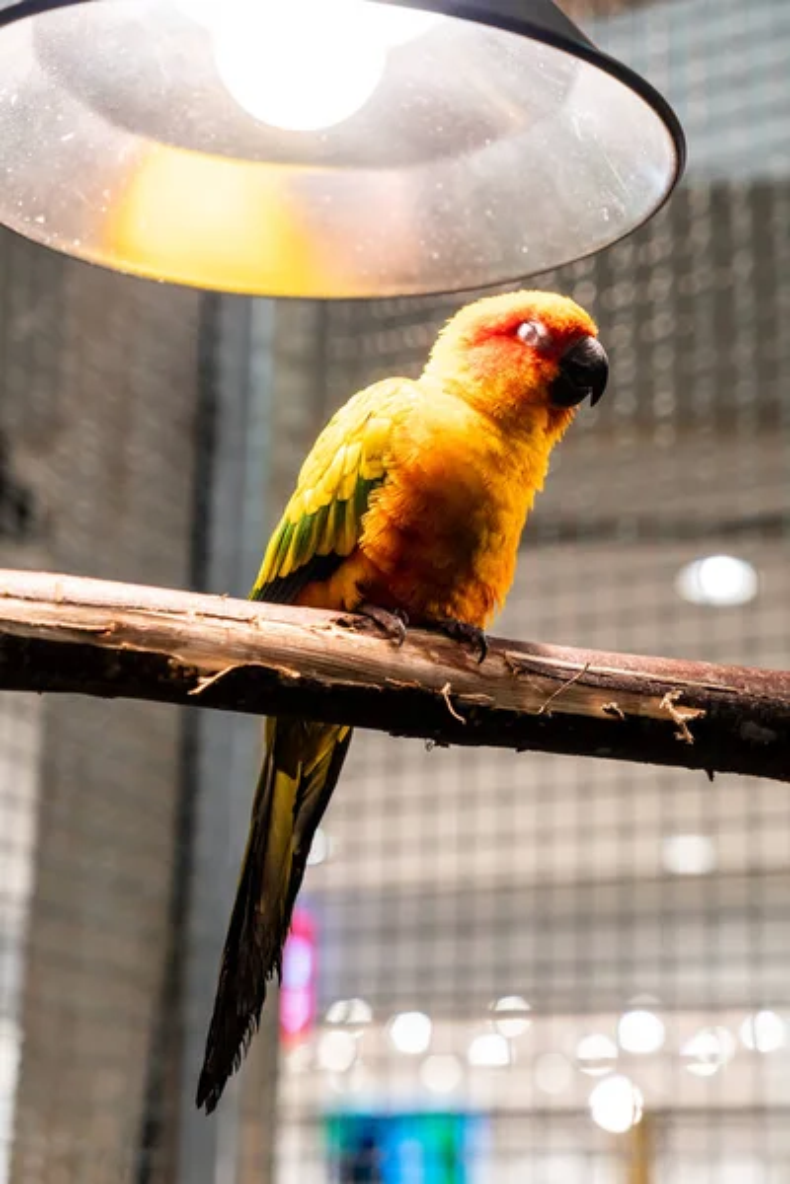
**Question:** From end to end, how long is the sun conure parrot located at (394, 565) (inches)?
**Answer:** around 11.4 in

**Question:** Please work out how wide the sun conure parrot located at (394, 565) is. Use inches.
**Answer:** 3.0 in or so.

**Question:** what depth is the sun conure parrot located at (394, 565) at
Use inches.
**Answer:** 25.6 in.

